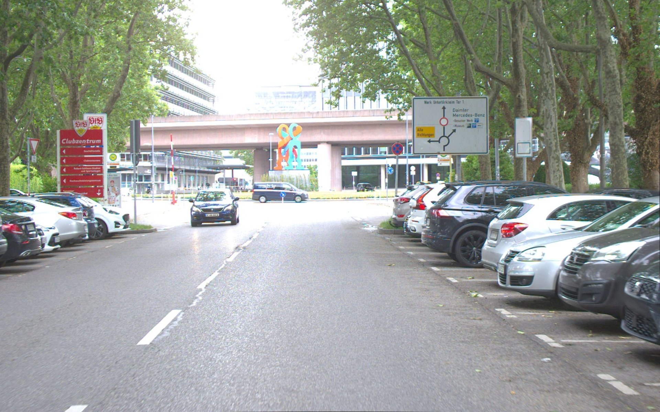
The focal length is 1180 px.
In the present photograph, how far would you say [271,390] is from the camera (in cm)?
883

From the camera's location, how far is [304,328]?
41.8ft

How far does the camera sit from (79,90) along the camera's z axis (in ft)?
191

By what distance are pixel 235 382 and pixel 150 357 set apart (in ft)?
4.84

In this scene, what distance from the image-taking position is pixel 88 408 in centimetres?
813

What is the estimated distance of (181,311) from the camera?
47.2 feet

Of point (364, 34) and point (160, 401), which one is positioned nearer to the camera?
point (160, 401)

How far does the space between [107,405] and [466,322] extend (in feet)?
19.3

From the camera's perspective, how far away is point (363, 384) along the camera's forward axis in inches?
359

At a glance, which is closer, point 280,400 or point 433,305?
point 280,400

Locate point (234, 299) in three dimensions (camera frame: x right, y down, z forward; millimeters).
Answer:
(-1243, 1301, 15744)

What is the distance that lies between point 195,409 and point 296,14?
139 ft

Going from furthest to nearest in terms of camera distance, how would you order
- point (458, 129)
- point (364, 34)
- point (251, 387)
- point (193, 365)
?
point (364, 34), point (458, 129), point (193, 365), point (251, 387)

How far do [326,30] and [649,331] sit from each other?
4118cm

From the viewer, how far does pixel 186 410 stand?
8064mm

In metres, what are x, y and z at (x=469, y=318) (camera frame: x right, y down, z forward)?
(1.65, 1.35, 13.68)

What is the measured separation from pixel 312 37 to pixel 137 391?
4238 cm

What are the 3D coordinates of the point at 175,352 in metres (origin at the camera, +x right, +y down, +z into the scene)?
(-1.39, 1.37, 10.78)

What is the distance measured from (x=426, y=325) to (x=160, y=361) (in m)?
3.76

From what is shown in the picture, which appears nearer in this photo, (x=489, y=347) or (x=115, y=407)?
(x=115, y=407)

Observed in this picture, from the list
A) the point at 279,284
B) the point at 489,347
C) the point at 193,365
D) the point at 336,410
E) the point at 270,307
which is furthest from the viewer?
the point at 279,284

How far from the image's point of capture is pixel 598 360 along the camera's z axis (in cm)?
1051

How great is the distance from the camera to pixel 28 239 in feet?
72.4
